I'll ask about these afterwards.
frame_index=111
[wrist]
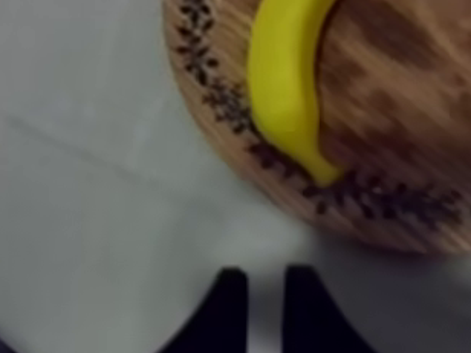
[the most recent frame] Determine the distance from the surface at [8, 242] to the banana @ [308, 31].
23.4 cm
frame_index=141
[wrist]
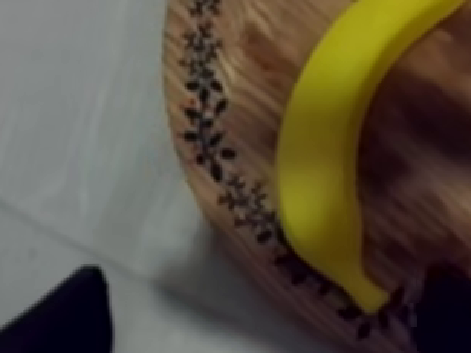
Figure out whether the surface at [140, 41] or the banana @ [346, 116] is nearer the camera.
The banana @ [346, 116]
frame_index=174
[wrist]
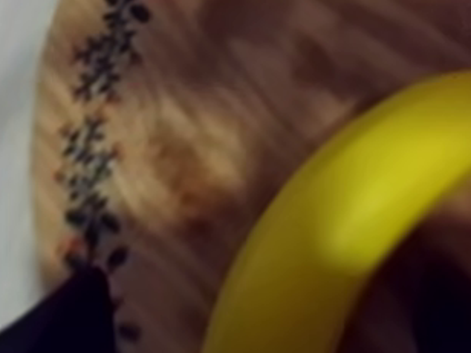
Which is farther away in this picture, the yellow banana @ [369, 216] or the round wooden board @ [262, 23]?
The round wooden board
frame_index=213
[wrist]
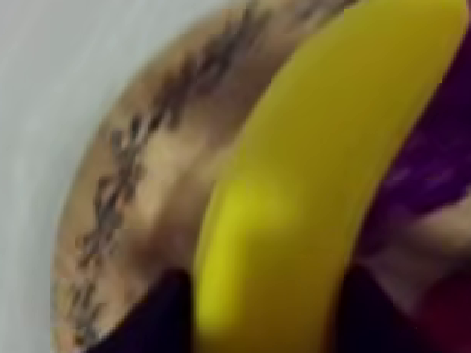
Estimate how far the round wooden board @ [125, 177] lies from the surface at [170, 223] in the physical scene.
2.8 cm
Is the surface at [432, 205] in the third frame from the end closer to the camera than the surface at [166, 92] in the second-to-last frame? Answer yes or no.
No
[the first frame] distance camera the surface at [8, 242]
36.8 cm
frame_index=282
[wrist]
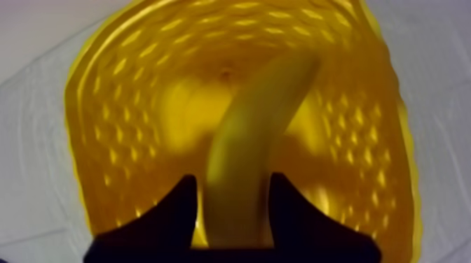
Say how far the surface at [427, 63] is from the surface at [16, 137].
45.8 cm
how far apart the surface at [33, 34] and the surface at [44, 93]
7.1 cm
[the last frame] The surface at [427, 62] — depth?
22.2 cm
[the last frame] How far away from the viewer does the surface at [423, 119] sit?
22.0 cm
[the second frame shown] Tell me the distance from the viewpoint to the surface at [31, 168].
31.4 cm
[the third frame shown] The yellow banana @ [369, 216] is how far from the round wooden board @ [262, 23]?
6.6 cm
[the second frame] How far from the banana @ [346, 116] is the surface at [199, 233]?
9.3 cm
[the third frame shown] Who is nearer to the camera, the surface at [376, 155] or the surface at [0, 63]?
The surface at [376, 155]
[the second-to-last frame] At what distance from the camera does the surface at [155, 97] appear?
25.9 cm
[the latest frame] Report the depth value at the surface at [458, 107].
21.8 cm
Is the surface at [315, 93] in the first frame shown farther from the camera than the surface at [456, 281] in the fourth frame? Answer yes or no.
Yes
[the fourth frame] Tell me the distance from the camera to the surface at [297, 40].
24.4 cm
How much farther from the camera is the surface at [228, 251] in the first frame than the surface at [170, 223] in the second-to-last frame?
4.8 cm
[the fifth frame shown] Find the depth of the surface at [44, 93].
23.9 cm
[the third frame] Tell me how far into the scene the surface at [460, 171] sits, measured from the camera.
12.8 cm
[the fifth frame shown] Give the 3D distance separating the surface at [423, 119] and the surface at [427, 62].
6.1 cm
